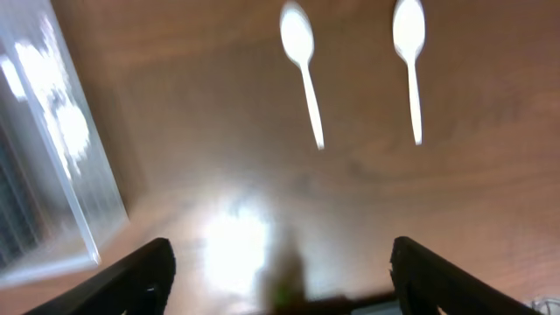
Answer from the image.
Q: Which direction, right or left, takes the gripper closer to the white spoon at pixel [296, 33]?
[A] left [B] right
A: B
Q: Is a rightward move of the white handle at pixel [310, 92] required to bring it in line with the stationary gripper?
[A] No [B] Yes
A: A
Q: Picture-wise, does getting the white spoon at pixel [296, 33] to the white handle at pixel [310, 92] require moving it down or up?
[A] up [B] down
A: B
